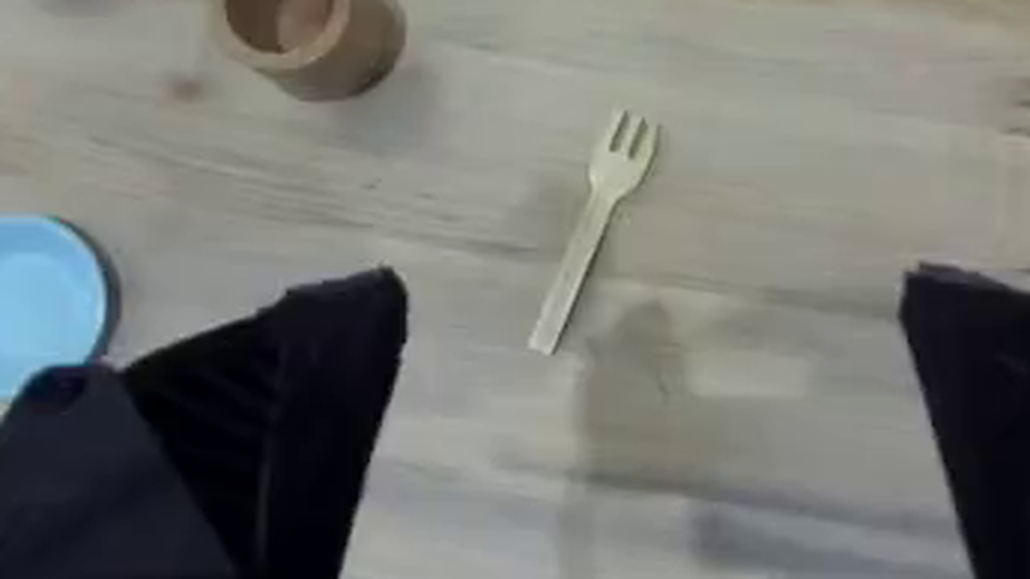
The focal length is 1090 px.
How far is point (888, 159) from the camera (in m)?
0.48
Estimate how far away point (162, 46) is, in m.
0.49
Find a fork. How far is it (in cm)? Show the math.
Pixel: (595, 228)
Edges: (528, 347), (643, 117)
Span in pixels = sqrt((643 - 528)^2 + (347 - 117)^2) = 257 px
Real span ≈ 11.3 cm
Depth = focal length * real span / span in pixels = 1090 * 11.3 / 257 = 47.9 cm
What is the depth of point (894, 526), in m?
0.47
